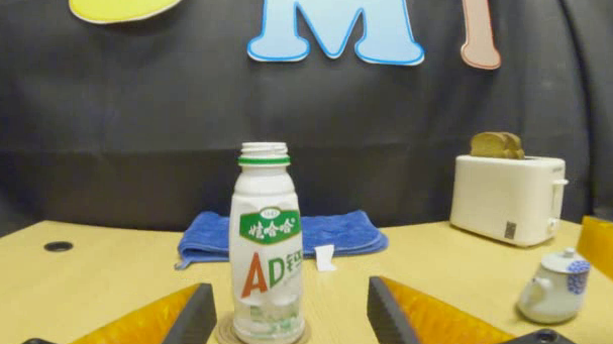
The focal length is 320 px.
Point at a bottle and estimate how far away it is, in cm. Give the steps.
Position in the image: (267, 253)
Edges: (228, 247), (302, 243)
Apparent span = sqrt((302 - 228)^2 + (247 - 243)^2) = 74 px
True span: about 5.9 cm
Distance from the camera = focal length * true span / apparent span = 320 * 5.9 / 74 = 25.5 cm
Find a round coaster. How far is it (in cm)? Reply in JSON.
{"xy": [226, 336], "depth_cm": 26.5}
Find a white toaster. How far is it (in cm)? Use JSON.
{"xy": [505, 210], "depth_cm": 46.4}
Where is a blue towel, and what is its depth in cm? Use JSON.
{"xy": [343, 230], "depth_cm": 56.0}
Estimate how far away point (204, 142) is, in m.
0.605
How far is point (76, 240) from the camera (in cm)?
52.8
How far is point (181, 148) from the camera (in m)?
0.601
